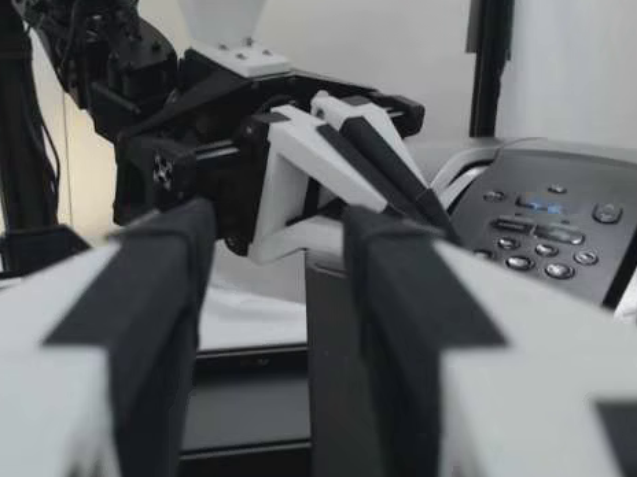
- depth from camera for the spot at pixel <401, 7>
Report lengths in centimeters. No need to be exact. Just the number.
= 97
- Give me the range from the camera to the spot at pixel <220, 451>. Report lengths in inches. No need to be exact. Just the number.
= 28
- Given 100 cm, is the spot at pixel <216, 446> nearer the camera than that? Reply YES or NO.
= YES.
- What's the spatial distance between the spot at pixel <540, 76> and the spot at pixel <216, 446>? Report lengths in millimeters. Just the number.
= 507
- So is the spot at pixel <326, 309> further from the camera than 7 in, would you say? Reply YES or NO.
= YES.
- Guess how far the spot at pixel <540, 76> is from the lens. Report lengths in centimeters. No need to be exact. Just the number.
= 92
